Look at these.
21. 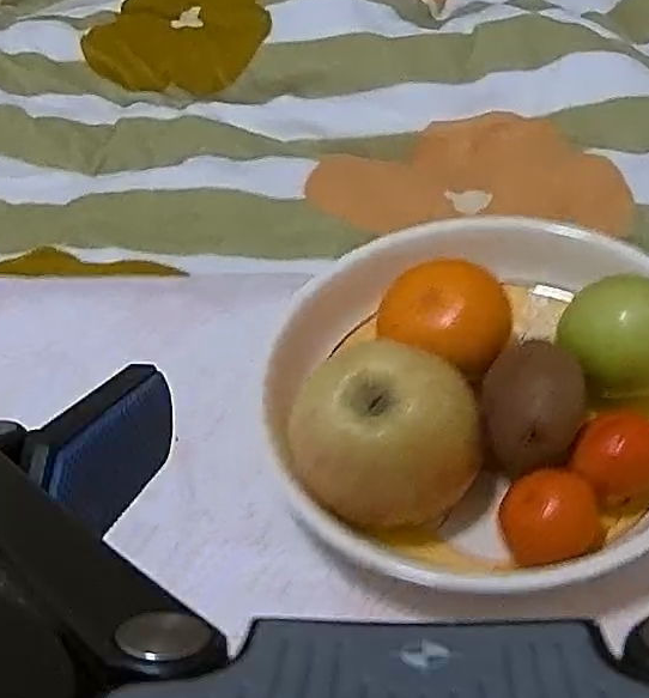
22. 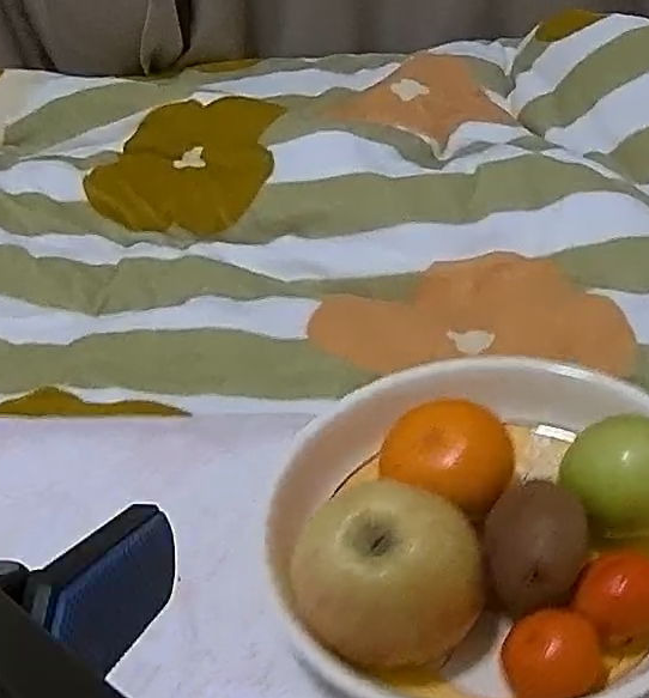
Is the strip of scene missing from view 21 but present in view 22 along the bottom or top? Top
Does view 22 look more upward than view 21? Yes
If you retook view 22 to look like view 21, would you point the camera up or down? Down
